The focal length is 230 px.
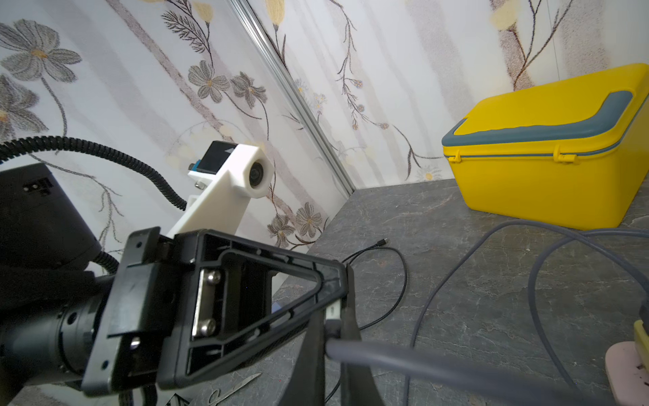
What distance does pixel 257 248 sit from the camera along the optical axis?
0.428 feet

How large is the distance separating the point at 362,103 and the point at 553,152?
453mm

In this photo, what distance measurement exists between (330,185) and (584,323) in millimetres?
689

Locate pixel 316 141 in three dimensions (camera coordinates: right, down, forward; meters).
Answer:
(-0.044, -0.186, 0.822)

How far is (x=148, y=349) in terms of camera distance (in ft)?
0.34

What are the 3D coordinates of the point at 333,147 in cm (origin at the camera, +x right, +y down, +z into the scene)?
(1.7, -16.9, 82.7)

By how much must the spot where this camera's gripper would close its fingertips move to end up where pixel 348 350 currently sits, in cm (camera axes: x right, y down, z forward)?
(0.5, -0.7, -2.5)

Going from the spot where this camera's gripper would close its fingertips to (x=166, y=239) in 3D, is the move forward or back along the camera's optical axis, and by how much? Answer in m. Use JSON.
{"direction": "forward", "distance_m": 0.032}

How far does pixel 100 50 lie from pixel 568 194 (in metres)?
0.88

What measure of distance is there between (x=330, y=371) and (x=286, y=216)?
1.455 ft

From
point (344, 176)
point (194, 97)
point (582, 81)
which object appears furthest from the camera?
point (344, 176)

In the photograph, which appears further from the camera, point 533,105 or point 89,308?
point 533,105

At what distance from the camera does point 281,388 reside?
40.2 centimetres

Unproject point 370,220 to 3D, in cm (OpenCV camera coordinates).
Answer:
(11.6, 6.1, 64.4)

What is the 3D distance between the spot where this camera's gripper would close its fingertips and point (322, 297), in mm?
24

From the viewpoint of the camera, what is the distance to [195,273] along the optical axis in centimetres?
11.8

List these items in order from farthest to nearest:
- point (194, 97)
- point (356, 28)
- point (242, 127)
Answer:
point (242, 127)
point (194, 97)
point (356, 28)

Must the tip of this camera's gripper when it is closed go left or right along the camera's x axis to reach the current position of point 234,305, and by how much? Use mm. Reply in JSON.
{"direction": "left", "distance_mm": 52}

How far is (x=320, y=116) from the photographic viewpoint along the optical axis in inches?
30.47

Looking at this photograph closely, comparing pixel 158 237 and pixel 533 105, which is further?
pixel 533 105

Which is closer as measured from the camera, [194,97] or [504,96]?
[504,96]

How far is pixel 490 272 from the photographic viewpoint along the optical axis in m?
0.35

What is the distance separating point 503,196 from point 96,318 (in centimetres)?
49.9

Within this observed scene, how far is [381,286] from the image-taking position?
0.45 m

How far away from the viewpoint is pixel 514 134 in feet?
1.04

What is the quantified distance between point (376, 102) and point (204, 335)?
62.4cm

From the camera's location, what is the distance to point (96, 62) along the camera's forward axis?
0.48 meters
